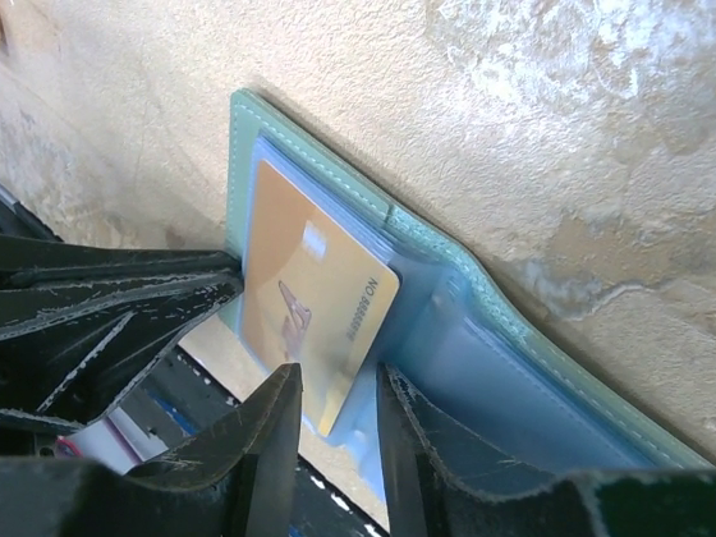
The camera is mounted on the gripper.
Prompt: Which direction and how far sideways to align the fingertips with the tan-orange credit card?
Response: Roughly 0.005 metres left for the tan-orange credit card.

Prompt: Forward gap along the tool axis between gripper tips and the tan-orange credit card?
Response: That'd be 0.015 metres.

